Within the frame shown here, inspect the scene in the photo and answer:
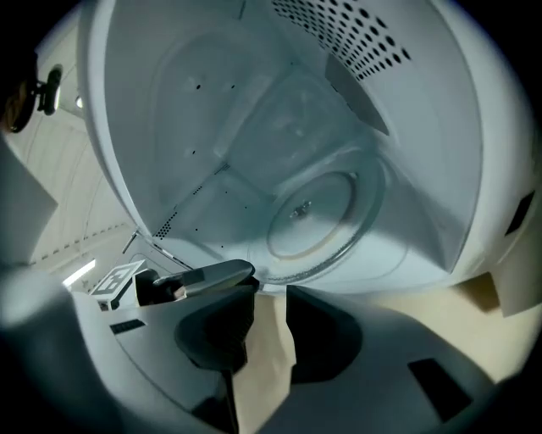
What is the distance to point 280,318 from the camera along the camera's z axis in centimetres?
16.8

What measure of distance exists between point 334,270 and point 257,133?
28.2 centimetres

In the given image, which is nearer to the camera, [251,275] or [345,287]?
[345,287]

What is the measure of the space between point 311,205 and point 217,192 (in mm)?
215

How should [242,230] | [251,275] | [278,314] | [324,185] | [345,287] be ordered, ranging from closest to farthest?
[345,287] < [251,275] < [278,314] < [324,185] < [242,230]

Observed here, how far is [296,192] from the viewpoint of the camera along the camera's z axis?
0.291m

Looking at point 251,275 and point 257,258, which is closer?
point 251,275

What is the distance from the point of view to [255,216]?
0.337 metres

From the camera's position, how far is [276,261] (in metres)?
0.198

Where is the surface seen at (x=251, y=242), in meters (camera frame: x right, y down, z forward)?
(-0.040, 0.048, 0.294)

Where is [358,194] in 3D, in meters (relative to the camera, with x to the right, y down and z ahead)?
(0.114, -0.035, 0.141)

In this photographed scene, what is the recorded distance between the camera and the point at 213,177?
28.7 cm

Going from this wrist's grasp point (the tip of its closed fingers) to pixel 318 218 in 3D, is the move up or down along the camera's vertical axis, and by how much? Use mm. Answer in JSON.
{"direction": "up", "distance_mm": 59}

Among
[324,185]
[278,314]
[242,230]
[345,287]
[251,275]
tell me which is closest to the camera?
[345,287]

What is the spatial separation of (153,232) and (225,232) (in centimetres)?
14.2

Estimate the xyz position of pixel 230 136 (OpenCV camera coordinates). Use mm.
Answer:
(-78, -176, 227)

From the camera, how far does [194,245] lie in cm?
21.6

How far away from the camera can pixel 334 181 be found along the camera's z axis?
197 millimetres

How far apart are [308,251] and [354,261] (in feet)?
0.213

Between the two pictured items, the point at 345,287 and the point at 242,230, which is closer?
the point at 345,287

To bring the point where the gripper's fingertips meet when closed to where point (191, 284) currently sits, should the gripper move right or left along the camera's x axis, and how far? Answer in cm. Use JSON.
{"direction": "left", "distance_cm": 6.3}

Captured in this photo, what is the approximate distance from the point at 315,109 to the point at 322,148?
0.253ft

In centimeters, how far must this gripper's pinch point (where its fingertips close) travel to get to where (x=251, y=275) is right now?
2.8

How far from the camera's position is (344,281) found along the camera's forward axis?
3.74 inches

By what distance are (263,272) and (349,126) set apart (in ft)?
0.971

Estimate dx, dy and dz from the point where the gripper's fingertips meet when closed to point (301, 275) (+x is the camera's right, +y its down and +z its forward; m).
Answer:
(0.045, 0.009, 0.036)

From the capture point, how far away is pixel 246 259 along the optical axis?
26.5 centimetres
